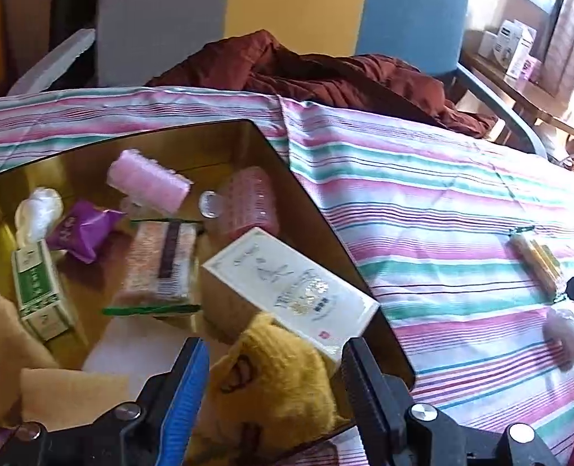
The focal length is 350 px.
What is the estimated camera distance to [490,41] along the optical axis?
1.134 metres

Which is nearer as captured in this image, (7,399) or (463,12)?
(7,399)

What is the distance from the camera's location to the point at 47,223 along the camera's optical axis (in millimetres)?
234

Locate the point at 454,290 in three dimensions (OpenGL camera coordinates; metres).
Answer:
(0.154, -0.051, -0.290)

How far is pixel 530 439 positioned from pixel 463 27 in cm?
123.1

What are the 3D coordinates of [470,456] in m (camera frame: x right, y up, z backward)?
(0.045, -0.052, -0.061)

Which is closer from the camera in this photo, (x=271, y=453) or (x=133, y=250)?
(x=271, y=453)

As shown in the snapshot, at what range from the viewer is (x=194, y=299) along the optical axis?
0.206 metres

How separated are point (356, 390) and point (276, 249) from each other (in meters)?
0.129

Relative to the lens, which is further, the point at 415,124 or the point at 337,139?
the point at 415,124

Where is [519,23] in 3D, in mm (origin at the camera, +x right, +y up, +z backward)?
(944, 863, -972)

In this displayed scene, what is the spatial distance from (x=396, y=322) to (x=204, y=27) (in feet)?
2.983

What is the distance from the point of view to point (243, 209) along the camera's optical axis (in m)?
0.266

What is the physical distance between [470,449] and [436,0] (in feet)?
3.882

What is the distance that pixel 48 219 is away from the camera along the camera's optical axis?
0.236 m

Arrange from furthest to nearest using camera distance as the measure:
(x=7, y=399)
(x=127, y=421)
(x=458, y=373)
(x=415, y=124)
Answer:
1. (x=415, y=124)
2. (x=458, y=373)
3. (x=7, y=399)
4. (x=127, y=421)

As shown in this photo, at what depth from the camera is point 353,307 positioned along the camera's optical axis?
0.628ft

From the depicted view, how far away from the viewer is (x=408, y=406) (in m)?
0.079

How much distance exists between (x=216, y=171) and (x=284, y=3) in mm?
748

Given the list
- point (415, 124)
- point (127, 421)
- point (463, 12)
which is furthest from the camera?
point (463, 12)

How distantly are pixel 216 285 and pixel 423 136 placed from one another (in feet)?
1.413

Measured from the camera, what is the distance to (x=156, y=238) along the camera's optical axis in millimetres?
244

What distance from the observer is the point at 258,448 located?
13.7cm
